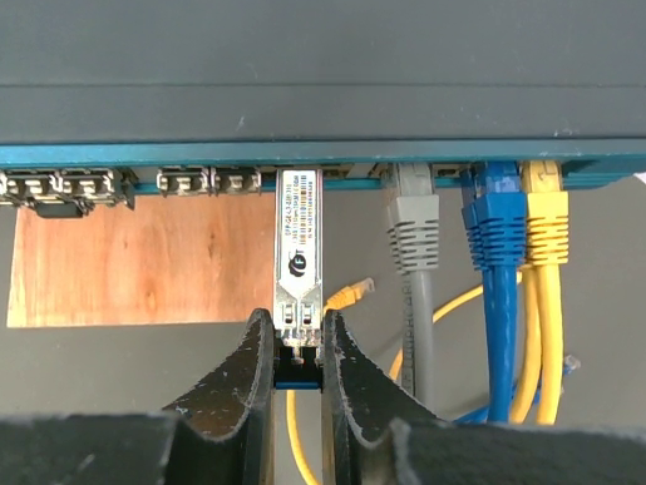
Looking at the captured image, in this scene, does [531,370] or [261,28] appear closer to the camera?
[261,28]

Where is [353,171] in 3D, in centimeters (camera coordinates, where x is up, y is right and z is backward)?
(2.3, 1.0, -16.1)

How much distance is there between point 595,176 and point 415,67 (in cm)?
7.6

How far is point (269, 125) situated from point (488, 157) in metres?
0.063

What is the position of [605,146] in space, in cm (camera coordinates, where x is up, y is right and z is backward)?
(2.8, 8.3, -14.4)

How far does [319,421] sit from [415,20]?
13.11 inches

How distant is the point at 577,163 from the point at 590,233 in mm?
334

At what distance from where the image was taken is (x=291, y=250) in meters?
0.135

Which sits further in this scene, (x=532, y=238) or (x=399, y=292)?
(x=399, y=292)

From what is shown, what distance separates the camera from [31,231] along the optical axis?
1.322 feet

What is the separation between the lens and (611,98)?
0.146 metres

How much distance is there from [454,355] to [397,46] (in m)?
0.329

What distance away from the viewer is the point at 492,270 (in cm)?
15.5

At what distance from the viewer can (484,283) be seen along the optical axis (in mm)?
159

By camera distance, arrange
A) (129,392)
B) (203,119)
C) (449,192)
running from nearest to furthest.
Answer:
(203,119), (129,392), (449,192)

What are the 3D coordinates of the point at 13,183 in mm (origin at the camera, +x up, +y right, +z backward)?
(16, -84, -131)

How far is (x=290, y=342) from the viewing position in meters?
0.132

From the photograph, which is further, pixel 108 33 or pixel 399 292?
pixel 399 292

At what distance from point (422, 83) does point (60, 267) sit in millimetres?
362

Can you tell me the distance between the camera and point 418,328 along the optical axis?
0.151m

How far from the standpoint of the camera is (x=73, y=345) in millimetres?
395

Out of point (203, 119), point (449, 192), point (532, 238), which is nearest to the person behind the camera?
point (203, 119)

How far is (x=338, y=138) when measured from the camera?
0.134 m
